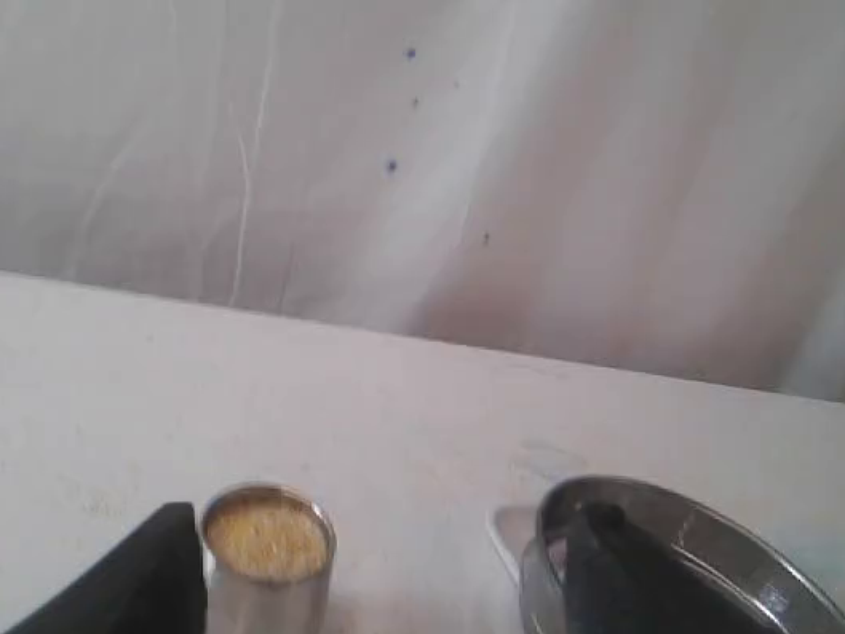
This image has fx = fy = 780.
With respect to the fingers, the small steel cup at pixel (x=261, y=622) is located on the left.
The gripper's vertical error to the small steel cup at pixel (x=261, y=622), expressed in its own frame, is 0.169m down.
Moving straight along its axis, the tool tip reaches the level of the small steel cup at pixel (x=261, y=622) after 0.191m.
